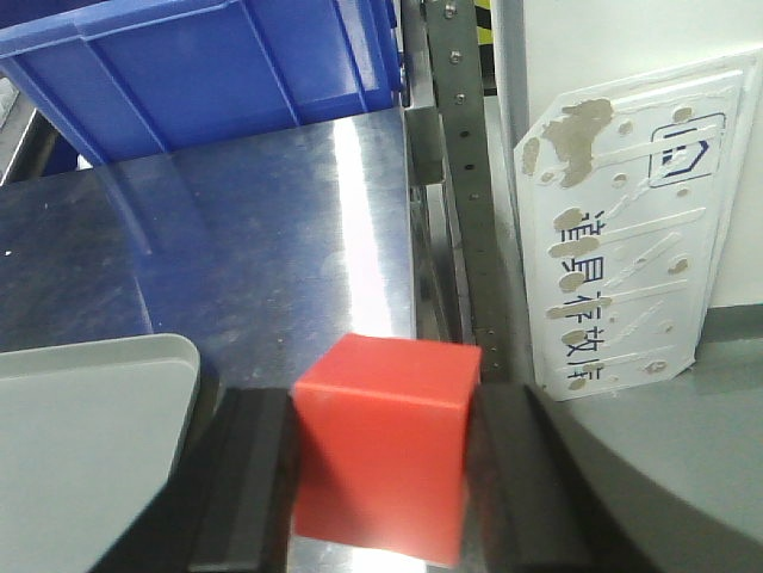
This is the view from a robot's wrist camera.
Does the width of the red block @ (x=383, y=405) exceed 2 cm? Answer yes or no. yes
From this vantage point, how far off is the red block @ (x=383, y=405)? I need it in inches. around 4.3 in
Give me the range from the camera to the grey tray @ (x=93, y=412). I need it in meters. around 0.364 m
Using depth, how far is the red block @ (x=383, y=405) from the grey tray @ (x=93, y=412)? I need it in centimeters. around 31.7 cm
